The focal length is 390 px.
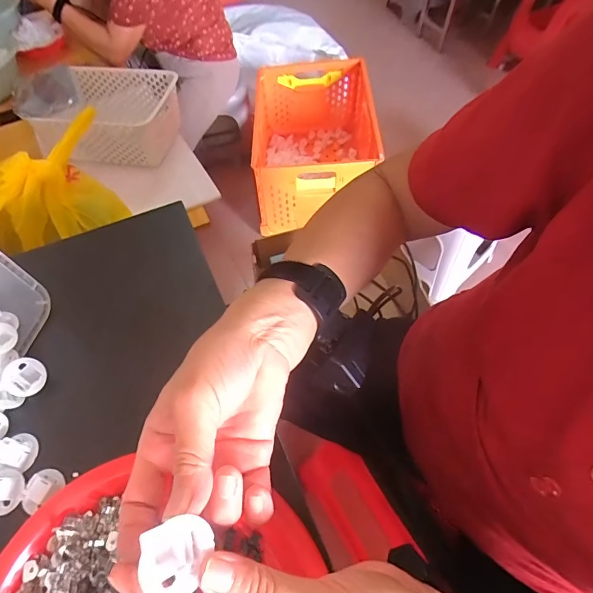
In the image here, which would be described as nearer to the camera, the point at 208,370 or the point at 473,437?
the point at 208,370

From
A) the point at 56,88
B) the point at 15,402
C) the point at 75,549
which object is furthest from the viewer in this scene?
the point at 56,88

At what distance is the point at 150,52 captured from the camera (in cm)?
131.9

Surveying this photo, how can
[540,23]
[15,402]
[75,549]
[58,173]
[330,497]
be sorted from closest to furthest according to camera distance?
[75,549] → [15,402] → [58,173] → [330,497] → [540,23]

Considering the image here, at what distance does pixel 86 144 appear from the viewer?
0.851 metres

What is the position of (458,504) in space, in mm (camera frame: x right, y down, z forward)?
(151, 197, 367)

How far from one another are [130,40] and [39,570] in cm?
130.3

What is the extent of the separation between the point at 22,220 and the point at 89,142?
0.306 metres

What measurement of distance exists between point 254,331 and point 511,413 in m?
0.197

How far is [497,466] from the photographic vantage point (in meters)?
0.305

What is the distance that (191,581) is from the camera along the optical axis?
154 millimetres

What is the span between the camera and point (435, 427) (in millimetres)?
392

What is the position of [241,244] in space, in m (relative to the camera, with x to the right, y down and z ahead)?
(-0.198, -0.177, 1.331)

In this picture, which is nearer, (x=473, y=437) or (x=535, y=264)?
(x=535, y=264)

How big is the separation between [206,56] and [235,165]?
416mm

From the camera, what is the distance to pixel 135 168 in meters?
0.881

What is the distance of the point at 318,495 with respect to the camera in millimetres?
839

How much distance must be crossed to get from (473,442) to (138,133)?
82.3cm

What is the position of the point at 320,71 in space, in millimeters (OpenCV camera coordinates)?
(87, -902, 1628)

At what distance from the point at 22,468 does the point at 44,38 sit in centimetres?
147.6

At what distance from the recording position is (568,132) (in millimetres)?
214

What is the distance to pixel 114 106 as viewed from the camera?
3.339ft
